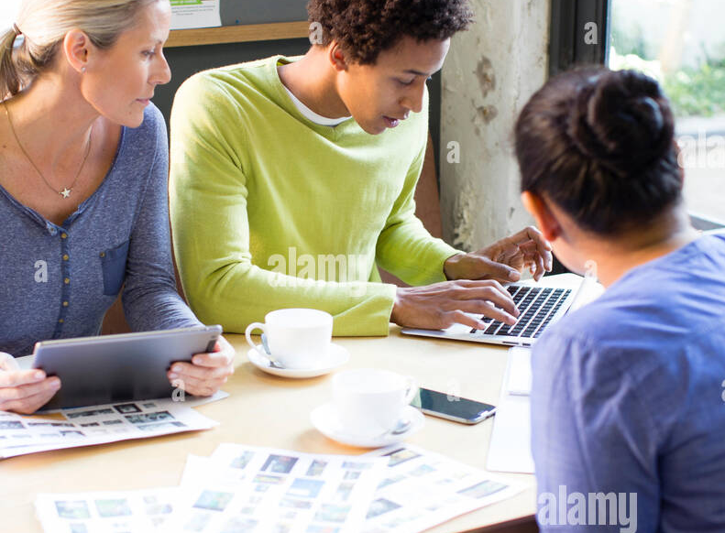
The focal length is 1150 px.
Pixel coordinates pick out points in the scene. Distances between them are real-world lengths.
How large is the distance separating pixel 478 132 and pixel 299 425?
1.84m

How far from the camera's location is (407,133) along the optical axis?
250 centimetres

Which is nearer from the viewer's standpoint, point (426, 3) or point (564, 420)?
point (564, 420)

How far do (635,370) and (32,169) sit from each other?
47.7 inches

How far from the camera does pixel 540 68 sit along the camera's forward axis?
327 cm

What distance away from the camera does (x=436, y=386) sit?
1.85 metres

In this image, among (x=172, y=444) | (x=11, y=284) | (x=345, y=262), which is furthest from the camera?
(x=345, y=262)

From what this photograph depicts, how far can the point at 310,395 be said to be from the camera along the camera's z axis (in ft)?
5.88

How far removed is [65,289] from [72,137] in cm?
27

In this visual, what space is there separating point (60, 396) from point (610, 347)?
854 millimetres

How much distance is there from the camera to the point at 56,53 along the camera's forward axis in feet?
6.44

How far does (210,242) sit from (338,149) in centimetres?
38

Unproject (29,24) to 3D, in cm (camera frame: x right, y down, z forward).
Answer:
(-57, -42, 198)

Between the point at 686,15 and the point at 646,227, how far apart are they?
1.80 meters

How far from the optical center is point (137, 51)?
1.95m

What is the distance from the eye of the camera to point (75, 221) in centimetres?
201

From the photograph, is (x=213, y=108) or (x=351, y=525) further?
(x=213, y=108)

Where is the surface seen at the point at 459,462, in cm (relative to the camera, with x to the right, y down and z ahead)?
(13, 27, 158)

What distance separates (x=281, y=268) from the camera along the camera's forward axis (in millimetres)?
2337

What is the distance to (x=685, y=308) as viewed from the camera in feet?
3.98

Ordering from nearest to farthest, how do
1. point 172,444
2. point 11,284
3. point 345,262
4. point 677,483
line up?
point 677,483 < point 172,444 < point 11,284 < point 345,262

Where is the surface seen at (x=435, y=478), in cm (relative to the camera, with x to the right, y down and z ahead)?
(10, 28, 152)

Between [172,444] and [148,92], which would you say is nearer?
[172,444]
